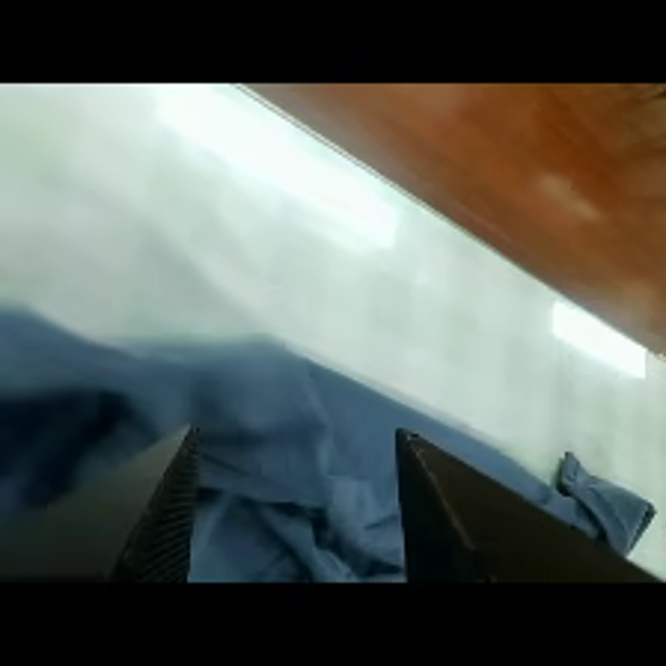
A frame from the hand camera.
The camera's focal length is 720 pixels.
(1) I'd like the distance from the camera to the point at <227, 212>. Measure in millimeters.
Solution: 367 millimeters or so.
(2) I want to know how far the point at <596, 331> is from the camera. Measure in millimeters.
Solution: The depth is 619 millimeters.
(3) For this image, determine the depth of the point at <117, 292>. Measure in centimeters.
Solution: It's 32 centimeters away.
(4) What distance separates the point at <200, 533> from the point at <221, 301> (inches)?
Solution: 4 inches
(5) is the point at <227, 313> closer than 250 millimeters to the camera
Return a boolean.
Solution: False
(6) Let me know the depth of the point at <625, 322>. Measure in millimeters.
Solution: Depth: 643 millimeters.
